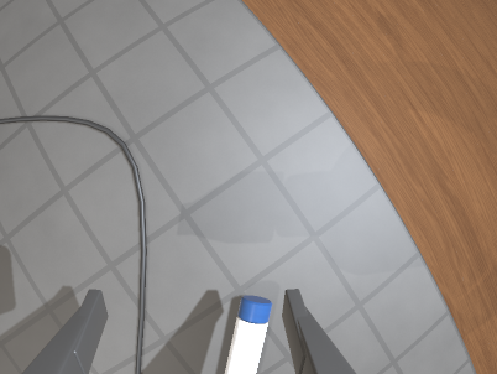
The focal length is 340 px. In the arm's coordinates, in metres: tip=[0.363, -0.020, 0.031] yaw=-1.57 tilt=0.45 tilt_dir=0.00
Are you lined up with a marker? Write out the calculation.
Marker: at (240, 370)
Going straight down, the gripper lands at: (199, 277)
Error right in the picture: about 0.023 m
Error up in the picture: about -0.054 m
Picture right, in the arm's axes = (cos(yaw), sin(yaw)) = (cos(-1.57), sin(-1.57)) = (0.001, -1.000)
Picture up, in the arm's axes = (-sin(yaw), cos(yaw)) = (1.000, 0.001)
Move = error right * picture right + error up * picture up = 0.023 * (0.001, -1.000) + (-0.054) * (1.000, 0.001) = (-0.054, -0.023) m
Goal = tip + move = (0.363, -0.020) + (-0.054, -0.023) = (0.309, -0.043) m
Length of the move = sqrt((-0.054)^2 + (-0.023)^2) = 0.059 m
Lined up (within 0.02 m)? 0.059 >= 0.02, so no
